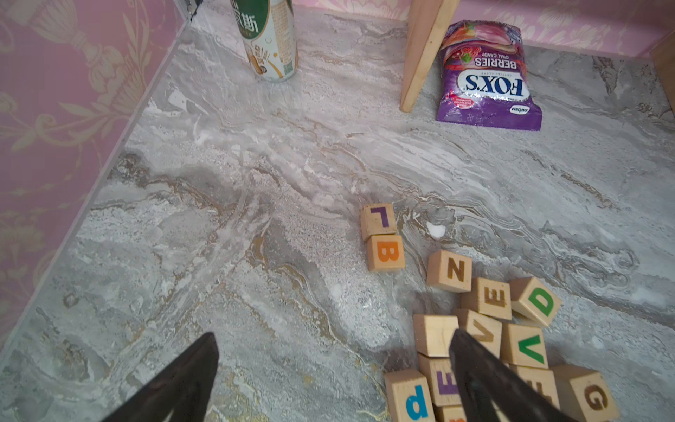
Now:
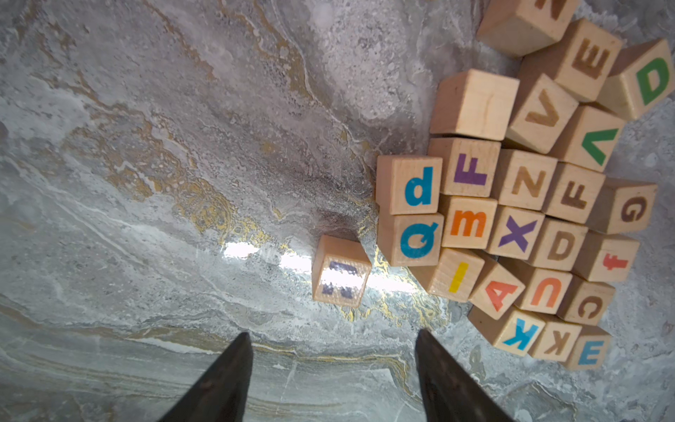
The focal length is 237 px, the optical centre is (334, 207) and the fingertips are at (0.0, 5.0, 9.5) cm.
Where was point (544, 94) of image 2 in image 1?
[476, 322]
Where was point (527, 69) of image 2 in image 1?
[464, 300]
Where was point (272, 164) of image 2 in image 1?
[310, 392]
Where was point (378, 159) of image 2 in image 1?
[385, 376]
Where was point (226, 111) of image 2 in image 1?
[281, 357]
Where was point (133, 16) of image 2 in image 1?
[235, 310]
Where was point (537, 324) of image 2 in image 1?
out of view
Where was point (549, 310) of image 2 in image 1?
out of view
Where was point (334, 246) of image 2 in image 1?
out of view
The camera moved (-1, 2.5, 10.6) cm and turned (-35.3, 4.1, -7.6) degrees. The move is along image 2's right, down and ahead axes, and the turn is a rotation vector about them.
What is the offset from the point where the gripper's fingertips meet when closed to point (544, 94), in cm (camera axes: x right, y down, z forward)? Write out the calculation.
Same point in image 1: (476, 322)
Lens distortion: small
Without the rotation = (476, 322) rotated by (35.3, -4.1, 7.6) degrees = (436, 181)
Parallax in x = 436 - 544 = -108 px
Pixels from centre = 436 - 334 = 102 px
Depth = (focal length × move right - pixels from centre × move ahead) / parallax = (237 × (-1) - 102 × 10.6) / (-108) = (-237 - 1081.2) / (-108) = -1318.2 / (-108) = 12.2 cm
Right of the camera ≈ 10.8 cm
Down from the camera ≈ -5.5 cm
From the fingertips = (right, down, depth) - fingertips = (10.8, -5.5, 12.2) - (0.0, 5.0, 9.5) = (10.8, -10.5, 2.7) cm
If I closed now, would that point be between the fingertips? no
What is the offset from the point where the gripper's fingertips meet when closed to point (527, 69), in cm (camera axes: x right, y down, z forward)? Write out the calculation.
Same point in image 1: (464, 300)
Lens distortion: small
Without the rotation = (464, 300) rotated by (35.3, -4.1, 7.6) degrees = (433, 162)
Parallax in x = 433 - 527 = -94 px
Pixels from centre = 433 - 334 = 99 px
Depth = (focal length × move right - pixels from centre × move ahead) / parallax = (237 × (-1) - 99 × 10.6) / (-94) = (-237 - 1049.4) / (-94) = -1286.4 / (-94) = 13.7 cm
Right of the camera ≈ 11.2 cm
Down from the camera ≈ -7.5 cm
From the fingertips = (right, down, depth) - fingertips = (11.2, -7.5, 13.7) - (0.0, 5.0, 9.5) = (11.2, -12.5, 4.2) cm
If I closed now, would that point be between the fingertips? no
